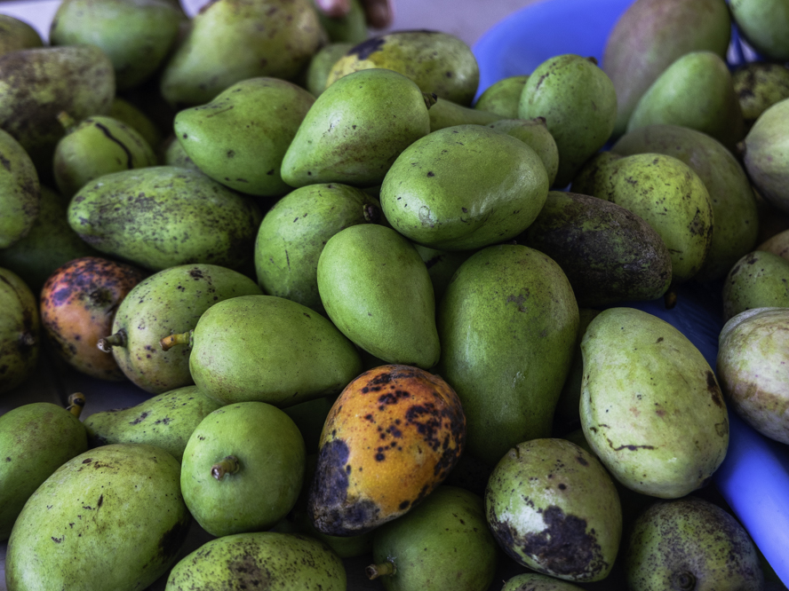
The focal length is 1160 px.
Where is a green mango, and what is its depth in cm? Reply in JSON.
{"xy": [514, 336], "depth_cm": 59.5}
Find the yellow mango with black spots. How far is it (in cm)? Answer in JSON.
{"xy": [384, 448], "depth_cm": 54.8}
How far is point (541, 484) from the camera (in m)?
0.550
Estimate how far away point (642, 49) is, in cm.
88.4
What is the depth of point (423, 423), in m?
0.556
